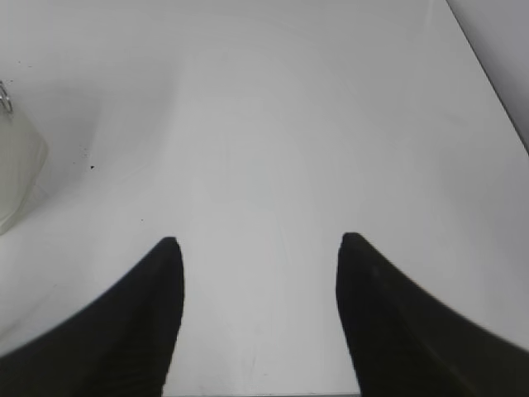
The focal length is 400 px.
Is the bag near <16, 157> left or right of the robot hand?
left
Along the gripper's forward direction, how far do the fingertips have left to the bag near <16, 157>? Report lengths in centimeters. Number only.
26.0
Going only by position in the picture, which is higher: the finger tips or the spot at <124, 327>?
the finger tips
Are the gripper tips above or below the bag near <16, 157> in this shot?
below
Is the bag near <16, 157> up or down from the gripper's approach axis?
down
